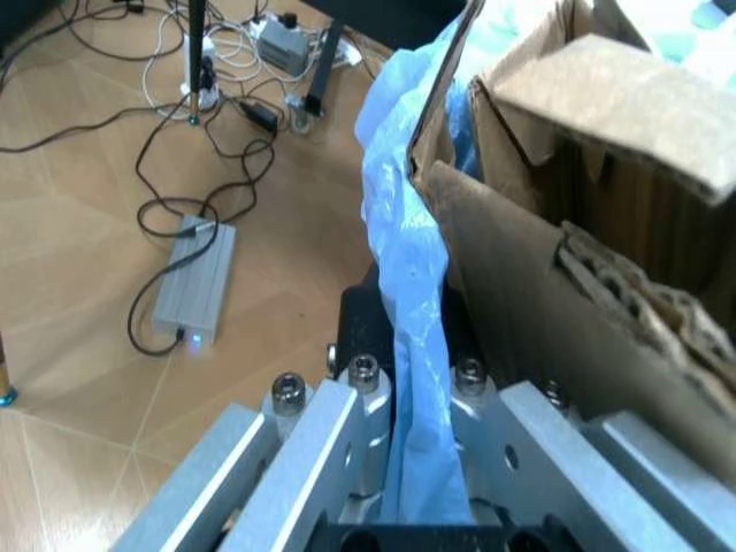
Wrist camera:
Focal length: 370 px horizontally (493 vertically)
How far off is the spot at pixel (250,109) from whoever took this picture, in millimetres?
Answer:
1269 millimetres.
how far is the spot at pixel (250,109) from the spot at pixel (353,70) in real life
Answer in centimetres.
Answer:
59.3 centimetres.
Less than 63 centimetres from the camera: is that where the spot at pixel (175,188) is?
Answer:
No.
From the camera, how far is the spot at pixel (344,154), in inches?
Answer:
53.6 inches.
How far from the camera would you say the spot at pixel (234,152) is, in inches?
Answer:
46.2 inches.
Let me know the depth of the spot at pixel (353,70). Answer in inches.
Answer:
65.8 inches.
